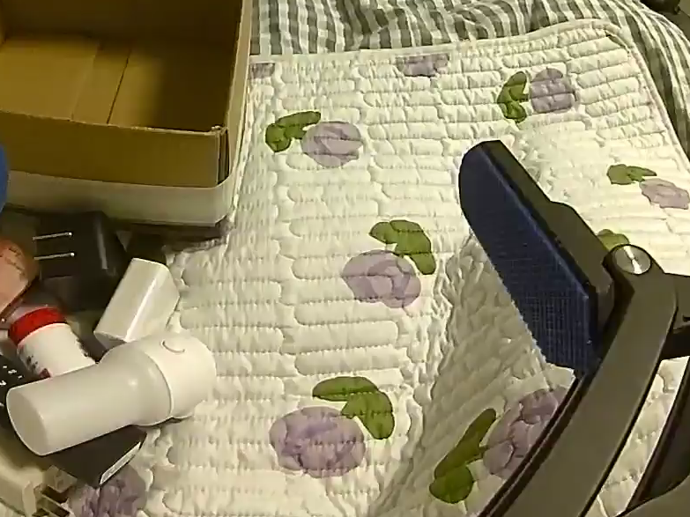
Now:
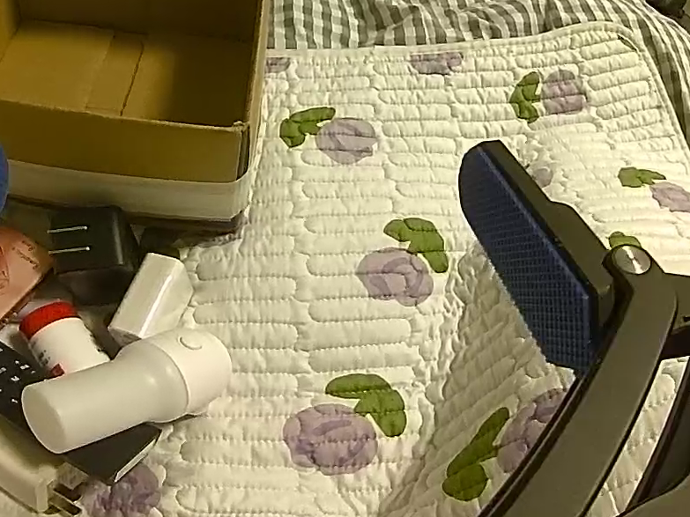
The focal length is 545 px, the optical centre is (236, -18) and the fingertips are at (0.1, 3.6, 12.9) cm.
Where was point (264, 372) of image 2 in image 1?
[250, 376]
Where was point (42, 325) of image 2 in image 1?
[30, 331]
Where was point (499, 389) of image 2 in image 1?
[485, 391]
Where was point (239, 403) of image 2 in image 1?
[225, 407]
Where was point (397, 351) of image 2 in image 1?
[385, 354]
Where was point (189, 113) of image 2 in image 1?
[174, 119]
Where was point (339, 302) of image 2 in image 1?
[325, 305]
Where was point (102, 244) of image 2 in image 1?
[87, 250]
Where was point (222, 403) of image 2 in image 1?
[208, 406]
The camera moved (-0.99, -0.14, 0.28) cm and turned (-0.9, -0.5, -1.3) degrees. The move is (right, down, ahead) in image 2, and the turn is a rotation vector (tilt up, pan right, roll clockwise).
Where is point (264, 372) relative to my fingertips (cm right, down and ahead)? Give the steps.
Match in image 1: (250, 376)
Lens distortion: too large to triangulate
Depth ≈ 23.1 cm
Right of the camera ≈ 1.5 cm
Down from the camera ≈ 20.4 cm
Offset = (right, down, depth) - fingertips = (1.5, 20.4, 23.1) - (0.1, 3.6, 12.9) = (1.4, 16.8, 10.2) cm
Between the fingers? no
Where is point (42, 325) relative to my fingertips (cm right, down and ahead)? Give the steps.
Match in image 1: (30, 331)
Lens distortion: too large to triangulate
Depth ≈ 23.1 cm
Right of the camera ≈ -10.2 cm
Down from the camera ≈ 18.0 cm
Offset = (right, down, depth) - fingertips = (-10.2, 18.0, 23.1) - (0.1, 3.6, 12.9) = (-10.3, 14.4, 10.2) cm
Between the fingers? no
